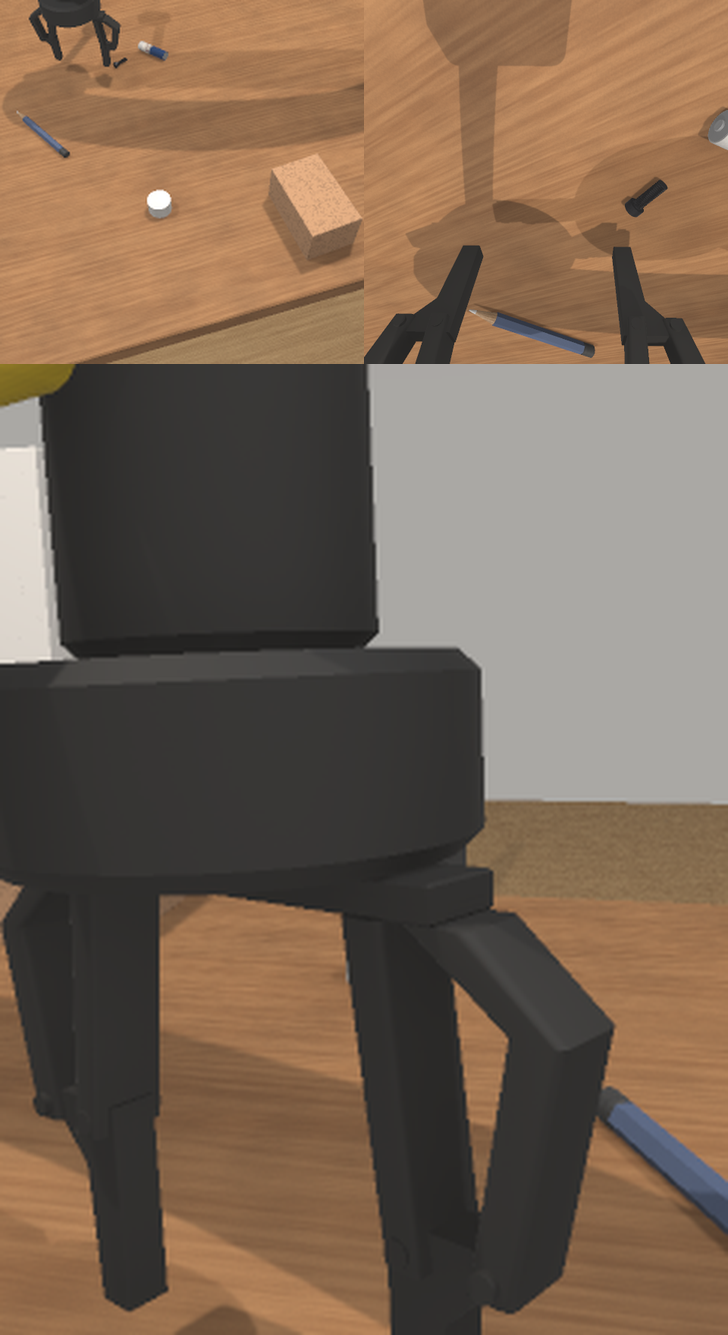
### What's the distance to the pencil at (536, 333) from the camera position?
The pencil at (536, 333) sits about 9.3 inches away.

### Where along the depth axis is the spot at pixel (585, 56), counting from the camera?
The depth is 4.0 inches.

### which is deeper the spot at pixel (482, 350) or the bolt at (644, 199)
The spot at pixel (482, 350) sits farther back.

